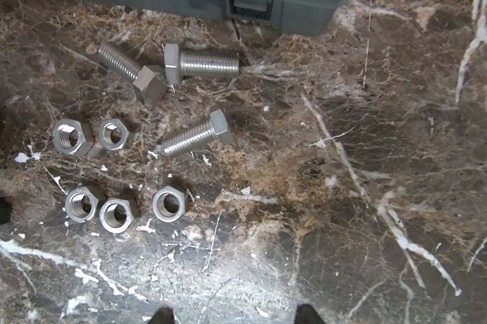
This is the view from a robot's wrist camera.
Query: From what you can see, is the silver nut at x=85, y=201 too wide to fit between fingers opened to 1 cm? (yes/no)
Result: yes
Query: Say right or left: which way should the silver nut move to be centred horizontally in this photo?
Result: right
